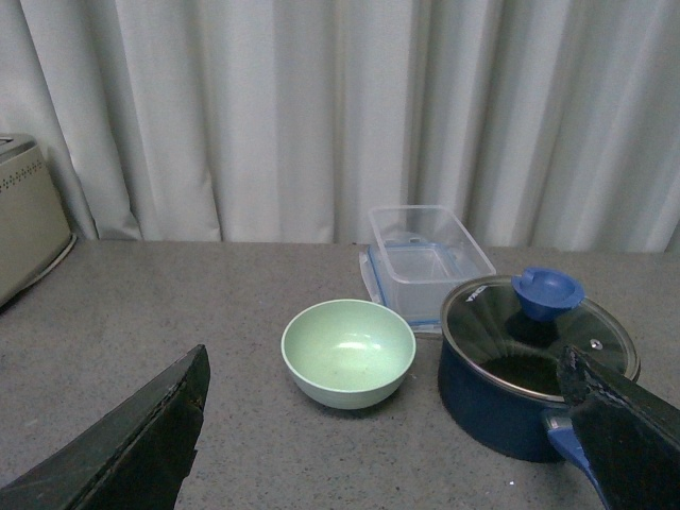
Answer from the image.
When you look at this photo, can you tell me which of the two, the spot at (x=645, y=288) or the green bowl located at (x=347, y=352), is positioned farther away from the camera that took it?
the spot at (x=645, y=288)
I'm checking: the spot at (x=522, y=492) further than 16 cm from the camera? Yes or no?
yes
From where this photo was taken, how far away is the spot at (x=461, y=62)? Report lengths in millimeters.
approximately 585 mm
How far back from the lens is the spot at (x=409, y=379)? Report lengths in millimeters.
approximately 454 mm
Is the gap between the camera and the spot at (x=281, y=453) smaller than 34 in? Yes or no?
yes
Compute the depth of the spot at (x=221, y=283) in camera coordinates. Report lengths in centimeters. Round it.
approximately 61 cm
